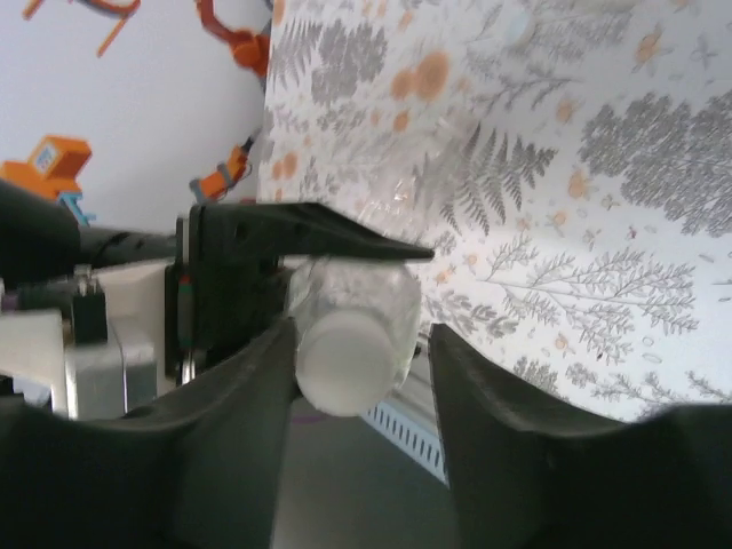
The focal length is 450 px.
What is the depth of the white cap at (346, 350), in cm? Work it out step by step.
Physical size ≈ 3.4 cm
Edge pixels: (346, 310), (346, 415)
Size in the image = 415 − 310 = 105 px
Depth = focal length × physical size / size in the image = 450 × 3.4 / 105 = 14.6 cm
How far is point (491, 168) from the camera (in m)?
0.393
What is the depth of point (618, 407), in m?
0.316
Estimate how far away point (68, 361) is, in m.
0.124
